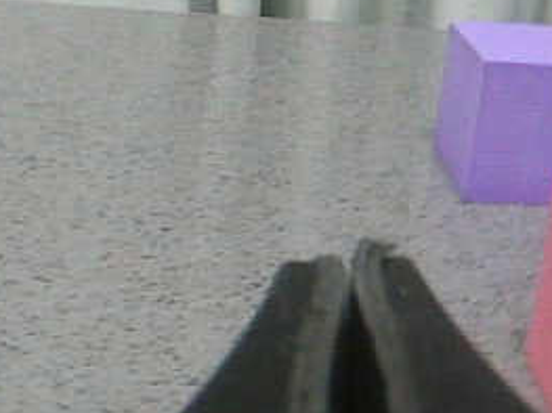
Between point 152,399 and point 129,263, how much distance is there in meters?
0.075

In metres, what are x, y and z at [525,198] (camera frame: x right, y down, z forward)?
(0.100, -0.003, 0.410)

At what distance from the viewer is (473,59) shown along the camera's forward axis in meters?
0.402

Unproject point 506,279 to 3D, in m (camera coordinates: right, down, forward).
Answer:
(0.079, 0.025, 0.355)

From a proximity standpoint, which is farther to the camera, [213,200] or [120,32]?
[120,32]

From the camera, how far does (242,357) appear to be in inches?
3.77

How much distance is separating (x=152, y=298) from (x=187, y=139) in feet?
0.449

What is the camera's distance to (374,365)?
98 millimetres

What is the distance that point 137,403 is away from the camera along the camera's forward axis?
0.281 m

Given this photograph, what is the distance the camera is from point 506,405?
8.5 cm

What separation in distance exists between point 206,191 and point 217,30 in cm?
23.6

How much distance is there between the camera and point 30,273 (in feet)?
1.114

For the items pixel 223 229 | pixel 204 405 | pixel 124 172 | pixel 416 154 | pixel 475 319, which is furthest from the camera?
pixel 416 154

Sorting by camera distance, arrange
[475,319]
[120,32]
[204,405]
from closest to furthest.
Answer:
[204,405]
[475,319]
[120,32]

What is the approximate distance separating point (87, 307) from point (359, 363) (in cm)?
22.5

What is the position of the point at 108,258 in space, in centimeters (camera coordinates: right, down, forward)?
(-5.5, 1.7, 35.1)

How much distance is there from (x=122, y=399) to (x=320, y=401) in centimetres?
20.0

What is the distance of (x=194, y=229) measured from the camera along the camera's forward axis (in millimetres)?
374

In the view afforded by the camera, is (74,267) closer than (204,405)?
No

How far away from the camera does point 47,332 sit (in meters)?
0.309

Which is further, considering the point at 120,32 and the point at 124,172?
the point at 120,32

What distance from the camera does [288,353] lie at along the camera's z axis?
0.096m
